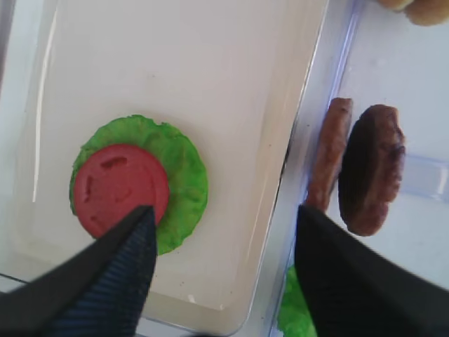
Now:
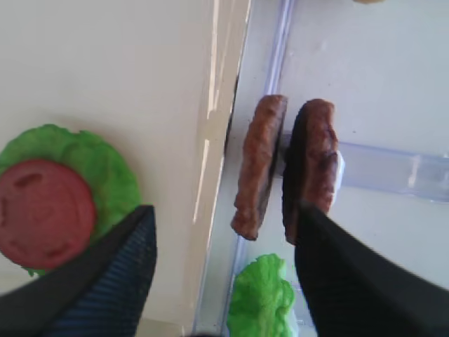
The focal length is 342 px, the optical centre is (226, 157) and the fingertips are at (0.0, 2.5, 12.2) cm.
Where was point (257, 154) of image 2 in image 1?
[333, 143]
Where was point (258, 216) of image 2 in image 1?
[327, 201]
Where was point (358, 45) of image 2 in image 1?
[414, 63]
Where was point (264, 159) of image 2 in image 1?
[339, 148]
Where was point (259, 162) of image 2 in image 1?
[335, 151]
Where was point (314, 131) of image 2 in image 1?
[383, 127]
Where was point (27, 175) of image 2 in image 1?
[112, 158]
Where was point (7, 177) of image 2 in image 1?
[94, 158]
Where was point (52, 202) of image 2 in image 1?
[132, 184]
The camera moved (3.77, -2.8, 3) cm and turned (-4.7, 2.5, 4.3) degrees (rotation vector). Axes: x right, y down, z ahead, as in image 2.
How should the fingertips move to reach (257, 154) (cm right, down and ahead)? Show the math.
Same point in image 1: (333, 143)
Lens distortion: small
Corrected for the turn = (333, 143) rotated by (4.7, -2.5, -4.3) degrees = (315, 108)
Parallax in x = 315 - 257 = 58 px
Pixels from centre = 315 - 226 = 89 px
Depth = (focal length × move right - pixels from centre × move ahead) / parallax = (342 × 3.77 - 89 × 3) / 58 = (1289.34 - 267) / 58 = 1022.34 / 58 = 17.6 cm
Right of the camera = (x - centre x) × depth / focal length = (257 - 226) × 17.6 / 342 = 1.6 cm
Down from the camera = (y - centre y) × depth / focal length = (154 - 157) × 17.6 / 342 = -0.2 cm
From the fingertips = (right, down, depth) - fingertips = (1.6, -0.2, 17.6) - (0.0, 2.5, 12.2) = (1.6, -2.7, 5.4) cm
Between the fingers? no
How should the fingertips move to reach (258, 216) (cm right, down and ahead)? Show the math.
Same point in image 1: (327, 201)
Lens distortion: small
Corrected for the turn = (327, 201) rotated by (4.7, -2.5, -4.3) degrees = (312, 165)
Parallax in x = 312 - 258 = 54 px
Pixels from centre = 312 - 226 = 86 px
Depth = (focal length × move right - pixels from centre × move ahead) / parallax = (342 × 3.77 - 86 × 3) / 54 = (1289.34 - 258) / 54 = 1031.34 / 54 = 19.1 cm
Right of the camera = (x - centre x) × depth / focal length = (258 - 226) × 19.1 / 342 = 1.8 cm
Down from the camera = (y - centre y) × depth / focal length = (216 - 157) × 19.1 / 342 = 3.3 cm
From the fingertips = (right, down, depth) - fingertips = (1.8, 3.3, 19.1) - (0.0, 2.5, 12.2) = (1.8, 0.8, 6.9) cm
Between the fingers? no
